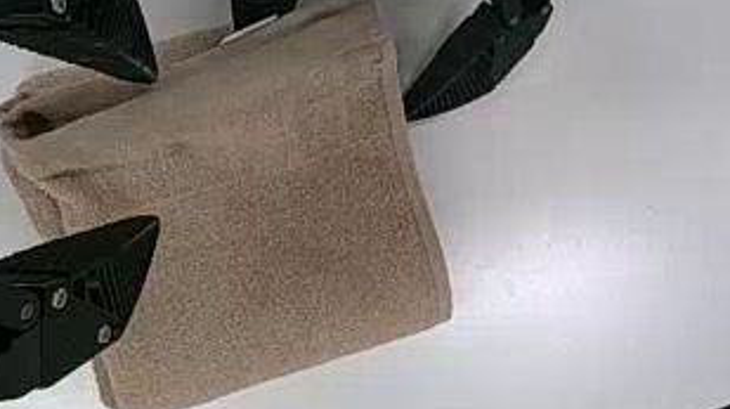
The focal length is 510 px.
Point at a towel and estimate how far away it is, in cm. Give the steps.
Position in the image: (277, 230)
Opposite edges: (185, 57), (272, 376)
Size in pixels = sqrt((272 - 185)^2 + (376 - 57)^2) = 331 px
Real size ≈ 16.7 cm
Distance from the camera = focal length * real size / size in pixels = 510 * 16.7 / 331 = 25.7 cm
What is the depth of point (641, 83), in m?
0.345
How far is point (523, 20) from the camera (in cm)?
24.7
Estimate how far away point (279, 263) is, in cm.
26.8
